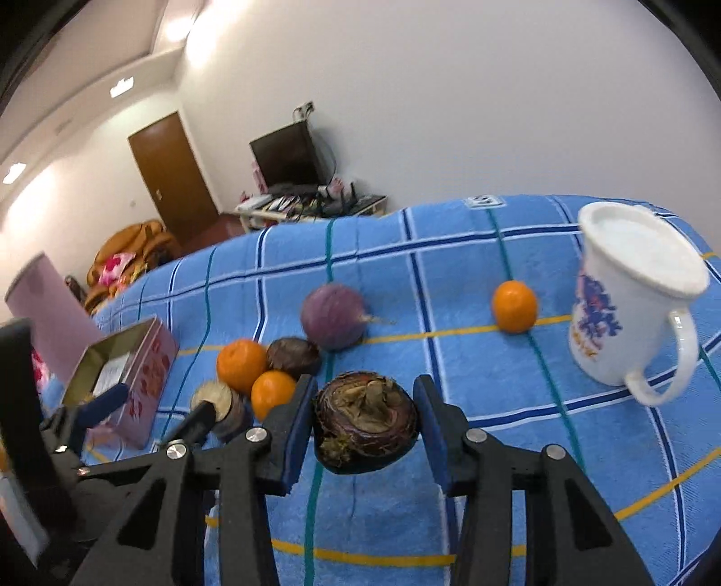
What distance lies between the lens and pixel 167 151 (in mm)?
2814

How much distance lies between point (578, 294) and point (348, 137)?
157.0cm

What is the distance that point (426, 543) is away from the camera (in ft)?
0.332

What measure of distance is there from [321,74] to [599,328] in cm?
172.7

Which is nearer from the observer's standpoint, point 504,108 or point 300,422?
point 300,422

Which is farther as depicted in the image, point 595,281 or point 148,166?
point 148,166

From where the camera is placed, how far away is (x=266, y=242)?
277 mm

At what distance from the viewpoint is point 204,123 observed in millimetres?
2450

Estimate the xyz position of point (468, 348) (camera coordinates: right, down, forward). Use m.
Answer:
(0.077, 0.028, 0.193)

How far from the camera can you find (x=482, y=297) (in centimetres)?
21.6

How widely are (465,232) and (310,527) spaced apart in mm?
246

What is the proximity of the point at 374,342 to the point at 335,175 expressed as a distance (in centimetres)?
166.9

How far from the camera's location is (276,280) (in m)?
0.266

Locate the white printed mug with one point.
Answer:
(631,297)

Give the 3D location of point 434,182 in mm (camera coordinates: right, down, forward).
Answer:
(337, -613, 1195)

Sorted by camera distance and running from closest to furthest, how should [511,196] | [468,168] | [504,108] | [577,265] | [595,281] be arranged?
[595,281], [577,265], [511,196], [504,108], [468,168]

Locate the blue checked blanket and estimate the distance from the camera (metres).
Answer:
(517,405), 0.147 metres

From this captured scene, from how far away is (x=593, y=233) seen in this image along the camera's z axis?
10.6 cm

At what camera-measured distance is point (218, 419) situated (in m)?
0.158
